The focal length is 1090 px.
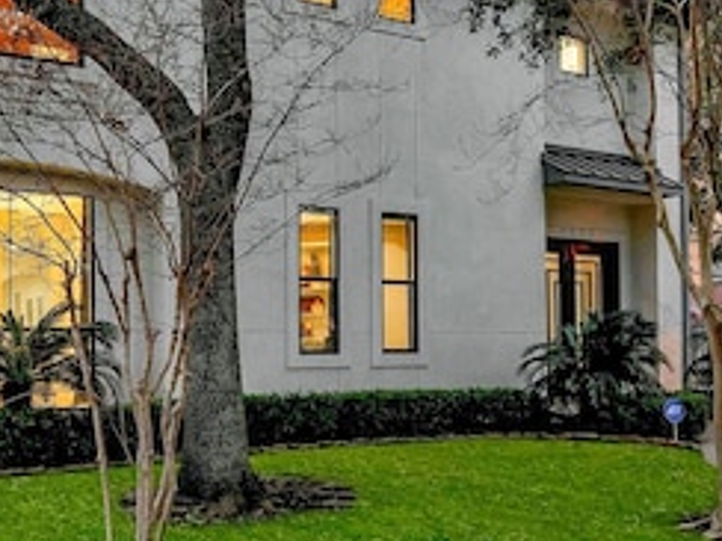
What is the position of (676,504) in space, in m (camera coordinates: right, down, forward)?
(2.65, 1.96, 9.28)

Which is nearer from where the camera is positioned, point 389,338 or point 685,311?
point 389,338

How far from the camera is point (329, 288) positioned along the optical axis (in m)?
13.2

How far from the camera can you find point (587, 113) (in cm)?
1657

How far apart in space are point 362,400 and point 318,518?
459cm

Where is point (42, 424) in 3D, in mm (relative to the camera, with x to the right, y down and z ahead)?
(-2906, 1398, 10021)

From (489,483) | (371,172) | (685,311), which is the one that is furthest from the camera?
(685,311)

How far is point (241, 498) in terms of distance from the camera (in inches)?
319

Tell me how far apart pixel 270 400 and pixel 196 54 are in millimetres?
3788

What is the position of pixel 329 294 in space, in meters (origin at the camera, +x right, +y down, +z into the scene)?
(-0.38, 0.28, 13.21)

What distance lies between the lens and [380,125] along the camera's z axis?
13.6 meters

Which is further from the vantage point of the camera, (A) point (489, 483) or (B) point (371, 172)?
(B) point (371, 172)

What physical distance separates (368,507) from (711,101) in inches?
159

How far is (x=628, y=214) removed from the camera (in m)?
17.3

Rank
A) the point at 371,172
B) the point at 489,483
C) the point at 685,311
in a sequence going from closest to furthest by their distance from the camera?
the point at 489,483, the point at 371,172, the point at 685,311

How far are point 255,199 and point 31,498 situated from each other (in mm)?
4576

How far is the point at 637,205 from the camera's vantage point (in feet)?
56.3

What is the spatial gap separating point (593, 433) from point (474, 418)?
153 cm

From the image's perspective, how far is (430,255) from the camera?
1416cm

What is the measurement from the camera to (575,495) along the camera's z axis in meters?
9.46

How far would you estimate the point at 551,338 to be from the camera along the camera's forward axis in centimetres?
1606

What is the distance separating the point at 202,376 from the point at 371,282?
5485 mm
